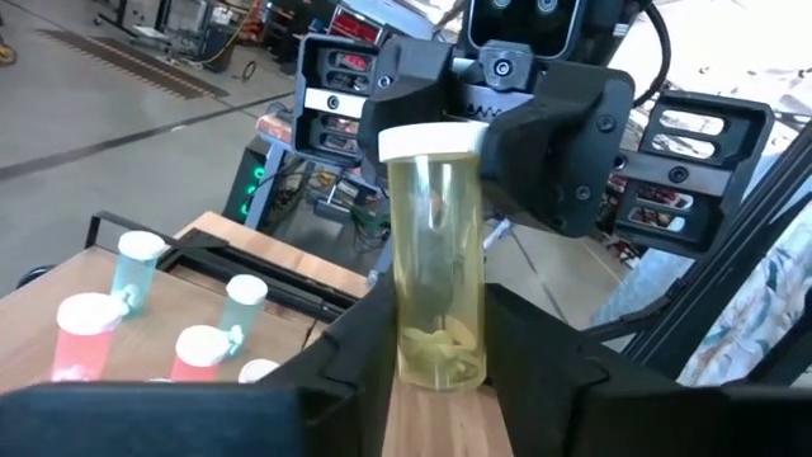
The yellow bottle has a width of 2 cm.
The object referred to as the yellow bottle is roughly 6 cm long.
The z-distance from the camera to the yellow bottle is 10 cm.
